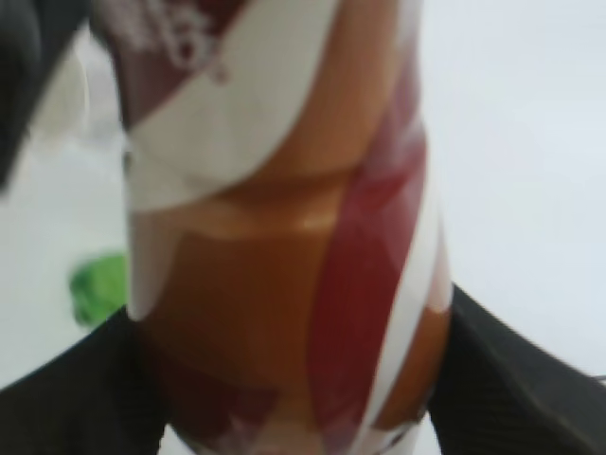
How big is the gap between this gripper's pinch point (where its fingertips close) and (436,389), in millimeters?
38

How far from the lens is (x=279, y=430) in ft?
0.26

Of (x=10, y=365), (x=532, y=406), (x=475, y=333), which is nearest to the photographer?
(x=532, y=406)

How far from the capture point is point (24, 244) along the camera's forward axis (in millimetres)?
347

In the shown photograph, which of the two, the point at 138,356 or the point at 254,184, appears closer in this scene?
the point at 254,184

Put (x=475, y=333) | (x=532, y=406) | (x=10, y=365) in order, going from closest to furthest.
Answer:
(x=532, y=406) → (x=475, y=333) → (x=10, y=365)

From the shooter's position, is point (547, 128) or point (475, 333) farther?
point (547, 128)

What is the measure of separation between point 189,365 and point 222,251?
0.02 m

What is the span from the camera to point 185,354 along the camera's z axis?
0.249 feet

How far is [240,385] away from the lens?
73 millimetres

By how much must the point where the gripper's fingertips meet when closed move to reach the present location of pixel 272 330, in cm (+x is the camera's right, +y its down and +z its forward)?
(-0.4, -0.7, -5.1)

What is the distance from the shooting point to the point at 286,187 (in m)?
0.07

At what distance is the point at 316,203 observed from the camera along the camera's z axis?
0.07 meters

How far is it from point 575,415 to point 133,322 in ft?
0.25

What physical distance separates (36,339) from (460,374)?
370 mm

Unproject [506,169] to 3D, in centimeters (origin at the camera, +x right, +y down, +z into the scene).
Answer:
(17.3, -3.5, 40.2)

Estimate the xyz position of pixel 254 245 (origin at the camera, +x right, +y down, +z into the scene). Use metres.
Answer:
(-0.007, 0.005, 0.067)

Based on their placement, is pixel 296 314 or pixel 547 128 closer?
pixel 296 314

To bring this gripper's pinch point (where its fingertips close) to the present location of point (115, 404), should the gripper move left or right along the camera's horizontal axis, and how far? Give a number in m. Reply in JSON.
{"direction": "left", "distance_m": 0.031}

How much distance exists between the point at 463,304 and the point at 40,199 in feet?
1.16

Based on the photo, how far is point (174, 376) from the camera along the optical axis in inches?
3.15

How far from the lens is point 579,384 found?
2.79 inches

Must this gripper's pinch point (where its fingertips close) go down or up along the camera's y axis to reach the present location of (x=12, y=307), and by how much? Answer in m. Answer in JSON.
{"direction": "down", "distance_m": 0.045}

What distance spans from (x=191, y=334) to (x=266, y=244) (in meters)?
0.02

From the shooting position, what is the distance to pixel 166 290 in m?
0.08

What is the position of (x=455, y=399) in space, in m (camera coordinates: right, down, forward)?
(0.030, 0.037, 0.093)

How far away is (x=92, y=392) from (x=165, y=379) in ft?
0.05
